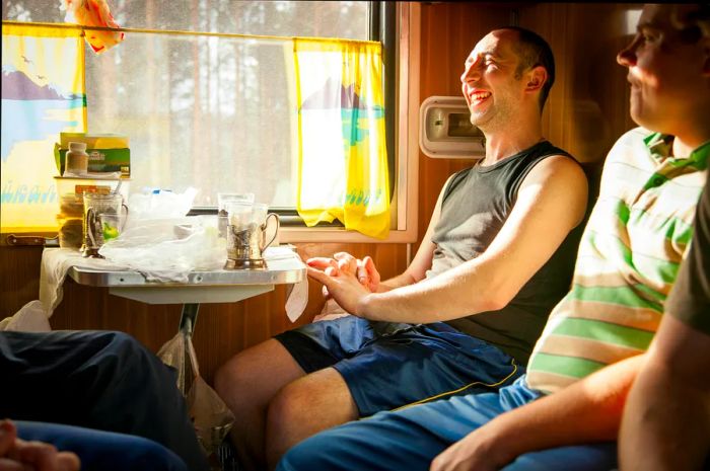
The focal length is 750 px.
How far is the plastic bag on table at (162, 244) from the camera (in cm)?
181.3
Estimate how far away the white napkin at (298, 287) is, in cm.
205.3
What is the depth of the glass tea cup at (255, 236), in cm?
186.6
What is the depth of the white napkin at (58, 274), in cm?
193.9
